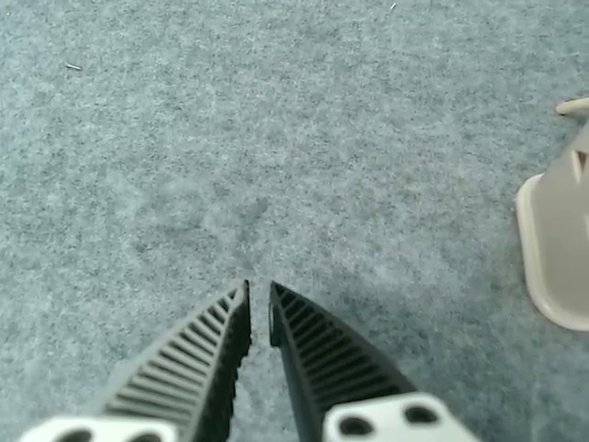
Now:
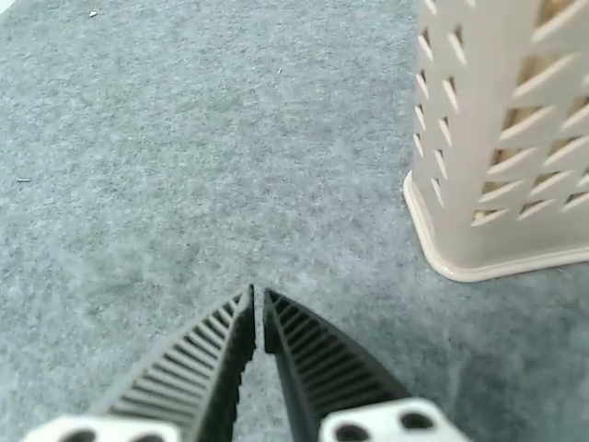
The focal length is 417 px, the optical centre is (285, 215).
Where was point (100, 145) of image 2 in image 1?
[166, 47]
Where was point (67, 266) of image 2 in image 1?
[116, 187]
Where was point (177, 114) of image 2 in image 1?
[261, 31]
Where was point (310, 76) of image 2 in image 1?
[429, 24]
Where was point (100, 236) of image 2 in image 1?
[157, 160]
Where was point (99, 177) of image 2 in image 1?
[162, 87]
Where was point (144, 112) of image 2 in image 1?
[222, 18]
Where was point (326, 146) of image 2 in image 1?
[433, 120]
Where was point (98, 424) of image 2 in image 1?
on the gripper
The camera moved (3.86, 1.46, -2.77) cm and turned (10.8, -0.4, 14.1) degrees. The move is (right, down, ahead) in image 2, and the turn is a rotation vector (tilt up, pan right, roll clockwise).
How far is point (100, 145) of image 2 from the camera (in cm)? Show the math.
Match in image 1: (166, 47)
Lens distortion: small
With the camera's turn undone = (166, 47) rotated by (-10.8, 0.4, -14.1) degrees = (149, 164)
Parallax in x = 149 - 100 = 49 px
Pixels from centre = 149 - 285 = -136 px
Depth = (focal length × move right - pixels from centre × move ahead) / parallax = (417 × 3.86 - (-136) × (-2.77)) / 49 = (1609.62 - 376.72) / 49 = 1232.9 / 49 = 25.2 cm
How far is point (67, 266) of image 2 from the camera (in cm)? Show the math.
Match in image 1: (116, 187)
Lens distortion: small
With the camera's turn undone = (116, 187) rotated by (-10.8, 0.4, -14.1) degrees = (125, 307)
Parallax in x = 125 - 67 = 58 px
Pixels from centre = 125 - 285 = -160 px
Depth = (focal length × move right - pixels from centre × move ahead) / parallax = (417 × 3.86 - (-160) × (-2.77)) / 58 = (1609.62 - 443.2) / 58 = 1166.42 / 58 = 20.1 cm
